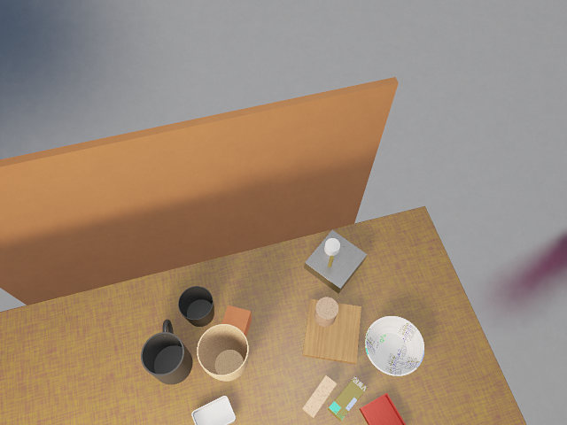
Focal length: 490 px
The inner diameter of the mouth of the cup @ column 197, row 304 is 0.07 meters.
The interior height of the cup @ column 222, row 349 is 0.14 meters.
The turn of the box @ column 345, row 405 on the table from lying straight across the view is 47 degrees.
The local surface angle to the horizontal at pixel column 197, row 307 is 0 degrees.
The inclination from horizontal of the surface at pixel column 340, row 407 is 0 degrees.
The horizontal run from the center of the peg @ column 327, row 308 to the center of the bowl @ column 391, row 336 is 0.15 meters.
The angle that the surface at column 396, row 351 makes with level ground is 0 degrees.
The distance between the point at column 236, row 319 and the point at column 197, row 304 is 0.11 meters.
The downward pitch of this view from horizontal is 62 degrees.
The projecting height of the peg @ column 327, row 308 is 0.06 meters.
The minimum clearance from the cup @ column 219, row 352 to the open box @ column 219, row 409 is 0.03 meters.
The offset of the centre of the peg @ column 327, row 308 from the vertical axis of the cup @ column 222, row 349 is 0.22 meters.
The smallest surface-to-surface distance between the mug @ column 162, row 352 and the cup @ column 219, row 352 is 0.03 meters.
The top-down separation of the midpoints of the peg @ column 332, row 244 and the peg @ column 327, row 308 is 0.15 meters.
